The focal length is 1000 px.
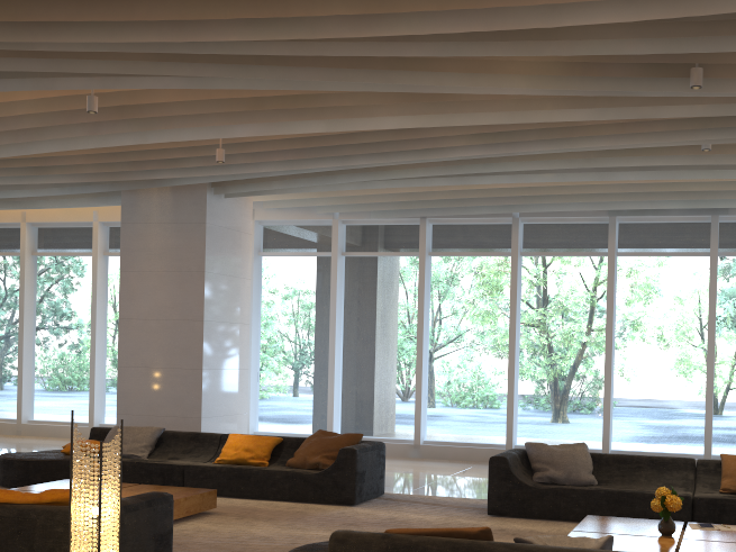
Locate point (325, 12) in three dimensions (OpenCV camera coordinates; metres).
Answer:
(-0.25, -1.60, 6.34)

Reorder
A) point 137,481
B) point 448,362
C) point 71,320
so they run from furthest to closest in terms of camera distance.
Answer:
1. point 71,320
2. point 448,362
3. point 137,481

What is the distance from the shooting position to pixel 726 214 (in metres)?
13.1

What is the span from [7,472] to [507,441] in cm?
662

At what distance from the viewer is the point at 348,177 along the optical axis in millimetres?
11841

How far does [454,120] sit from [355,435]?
353 cm

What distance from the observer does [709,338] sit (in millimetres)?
13064

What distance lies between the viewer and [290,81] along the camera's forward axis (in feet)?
25.7

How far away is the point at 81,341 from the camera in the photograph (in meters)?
16.8

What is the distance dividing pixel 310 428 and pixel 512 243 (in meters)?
4.21

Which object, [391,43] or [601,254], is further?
[601,254]

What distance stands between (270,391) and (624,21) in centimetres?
1065

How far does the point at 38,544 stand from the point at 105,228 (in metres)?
11.5

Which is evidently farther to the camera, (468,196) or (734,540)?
(468,196)

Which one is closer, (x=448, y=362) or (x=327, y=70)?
(x=327, y=70)

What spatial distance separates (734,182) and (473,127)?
4267mm

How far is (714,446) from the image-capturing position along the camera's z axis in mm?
13125

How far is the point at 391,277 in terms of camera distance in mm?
14996

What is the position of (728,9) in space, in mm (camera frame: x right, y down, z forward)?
(2038, -1505, 5624)

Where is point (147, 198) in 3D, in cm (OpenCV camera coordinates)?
(-284, -98, 1344)

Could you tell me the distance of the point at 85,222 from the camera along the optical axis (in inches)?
659

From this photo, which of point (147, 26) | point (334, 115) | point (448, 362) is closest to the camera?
point (147, 26)

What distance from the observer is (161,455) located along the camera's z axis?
11023 mm
